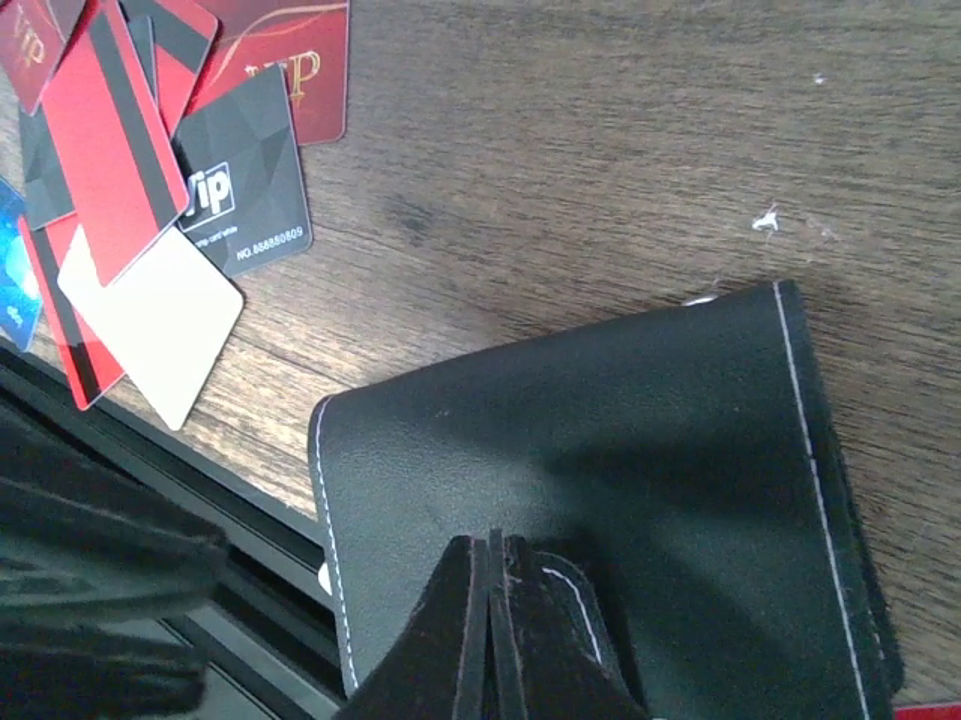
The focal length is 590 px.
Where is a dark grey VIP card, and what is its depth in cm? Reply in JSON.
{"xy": [248, 221], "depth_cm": 17.3}
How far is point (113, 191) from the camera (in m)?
0.199
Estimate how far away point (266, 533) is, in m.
0.175
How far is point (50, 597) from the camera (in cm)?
6.9
